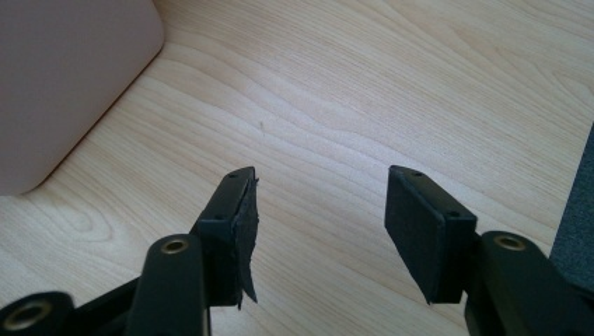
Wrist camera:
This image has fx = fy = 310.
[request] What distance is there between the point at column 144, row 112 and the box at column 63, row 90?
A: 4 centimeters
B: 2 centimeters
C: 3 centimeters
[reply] A
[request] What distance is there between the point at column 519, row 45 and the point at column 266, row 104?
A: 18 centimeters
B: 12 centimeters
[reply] A
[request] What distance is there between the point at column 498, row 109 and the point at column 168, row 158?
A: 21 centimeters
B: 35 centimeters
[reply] A
